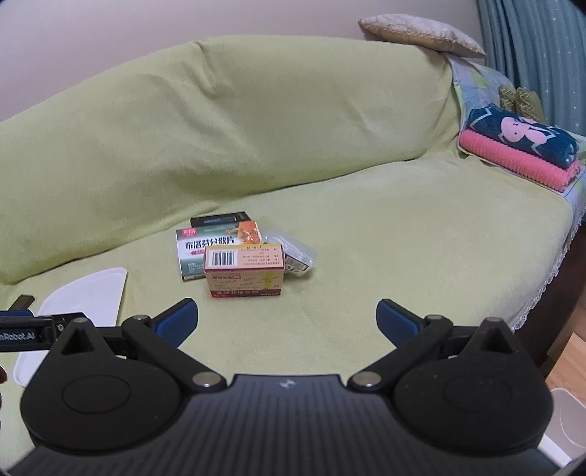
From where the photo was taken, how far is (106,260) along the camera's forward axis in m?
0.531

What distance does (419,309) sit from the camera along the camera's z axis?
32.5cm

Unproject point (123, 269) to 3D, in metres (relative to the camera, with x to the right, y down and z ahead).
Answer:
(-0.316, 0.063, 0.466)

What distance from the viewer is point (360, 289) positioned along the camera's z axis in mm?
374

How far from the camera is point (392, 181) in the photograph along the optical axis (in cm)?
69.9

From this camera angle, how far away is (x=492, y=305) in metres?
0.316

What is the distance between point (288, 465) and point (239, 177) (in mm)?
707

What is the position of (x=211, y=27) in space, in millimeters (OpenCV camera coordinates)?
(-268, -763, 751)

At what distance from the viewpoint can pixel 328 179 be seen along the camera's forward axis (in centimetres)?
78.7

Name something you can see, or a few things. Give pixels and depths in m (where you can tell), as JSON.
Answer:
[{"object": "clear plastic packet", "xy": [295, 254]}, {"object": "white tray lid", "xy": [82, 297], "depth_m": 0.399}, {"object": "black box", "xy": [219, 218]}, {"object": "beige cushion", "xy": [421, 33], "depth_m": 0.703}, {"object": "orange medicine box", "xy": [244, 272], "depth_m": 0.347}]

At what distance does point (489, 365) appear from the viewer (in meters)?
0.051

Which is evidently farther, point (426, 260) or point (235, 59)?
point (235, 59)

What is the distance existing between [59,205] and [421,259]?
2.640 ft

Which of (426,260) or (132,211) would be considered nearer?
(426,260)

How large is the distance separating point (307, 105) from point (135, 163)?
0.474 metres

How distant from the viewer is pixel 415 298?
0.343 m

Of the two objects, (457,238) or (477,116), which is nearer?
(457,238)

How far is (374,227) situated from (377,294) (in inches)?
7.37
